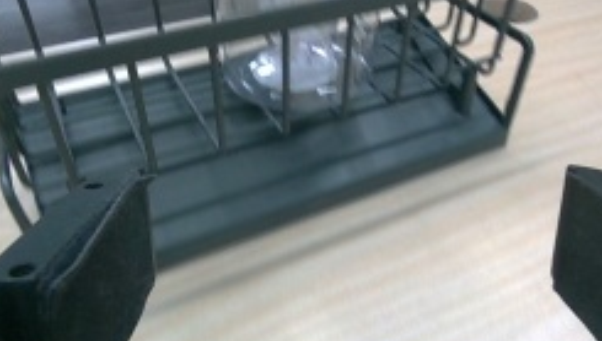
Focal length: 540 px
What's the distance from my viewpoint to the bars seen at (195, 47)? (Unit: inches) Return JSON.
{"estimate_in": 6.9}
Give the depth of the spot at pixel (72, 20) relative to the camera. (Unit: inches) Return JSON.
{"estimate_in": 71.5}
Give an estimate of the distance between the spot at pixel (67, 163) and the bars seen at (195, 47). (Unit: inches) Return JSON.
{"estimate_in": 2.5}
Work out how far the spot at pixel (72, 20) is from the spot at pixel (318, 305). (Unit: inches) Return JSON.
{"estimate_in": 73.4}
